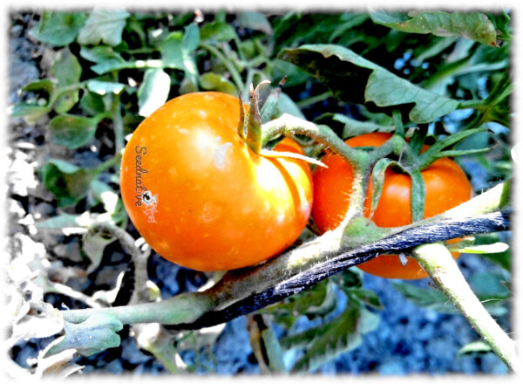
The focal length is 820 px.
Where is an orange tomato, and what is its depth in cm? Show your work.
Pixel: (211, 186)
Edge pixels: (131, 139), (295, 238)
Apparent size = √((295 − 131)² + (238 − 139)²) = 192 px
True size ≈ 6.9 cm
Distance from the camera = focal length × true size ÷ apparent size = 820 × 6.9 ÷ 192 = 29.5 cm
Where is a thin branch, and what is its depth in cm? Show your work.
Pixel: (349, 262)
Edge pixels: (169, 327), (504, 212)
Apparent size = √((504 − 169)² + (327 − 212)²) = 354 px
True size ≈ 13.0 cm
Distance from the camera = focal length × true size ÷ apparent size = 820 × 13.0 ÷ 354 = 30.1 cm
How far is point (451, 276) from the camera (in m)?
0.286
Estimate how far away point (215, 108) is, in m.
0.305
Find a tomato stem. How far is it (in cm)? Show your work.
Pixel: (465, 299)
Edge pixels: (423, 245), (517, 369)
Apparent size = √((517 − 423)² + (369 − 245)²) = 156 px
True size ≈ 5.4 cm
Distance from the camera = focal length × true size ÷ apparent size = 820 × 5.4 ÷ 156 = 28.4 cm
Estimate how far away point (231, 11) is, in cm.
43.0
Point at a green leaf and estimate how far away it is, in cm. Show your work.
Pixel: (368, 81)
Edge pixels: (284, 50), (448, 113)
Apparent size = √((448 − 284)² + (113 − 50)²) = 176 px
True size ≈ 7.0 cm
Distance from the camera = focal length × true size ÷ apparent size = 820 × 7.0 ÷ 176 = 32.6 cm
